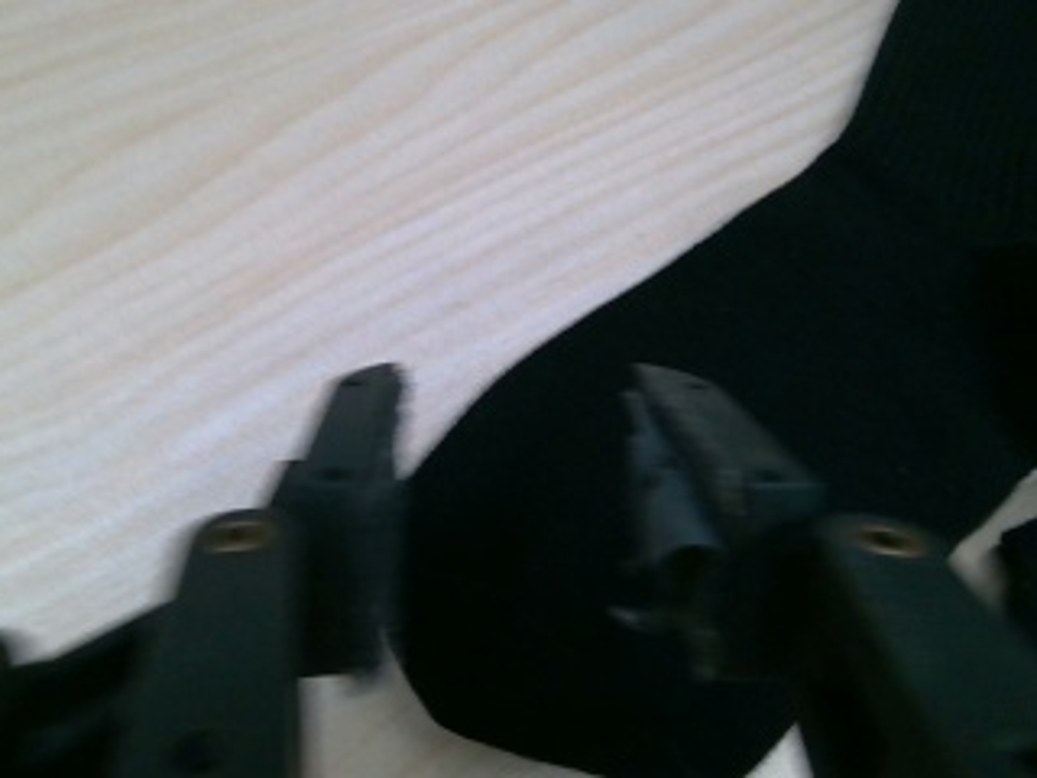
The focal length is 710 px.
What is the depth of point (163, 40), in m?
0.184
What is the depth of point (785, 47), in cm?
19.5
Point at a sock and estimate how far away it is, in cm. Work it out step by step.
Pixel: (850, 309)
Endpoints: (685, 256), (954, 537)
Apparent size = √((954 − 685)² + (537 − 256)²) = 389 px
Actual size ≈ 7.8 cm
Depth = focal length × actual size ÷ apparent size = 710 × 7.8 ÷ 389 = 14.2 cm
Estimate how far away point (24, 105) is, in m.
0.173
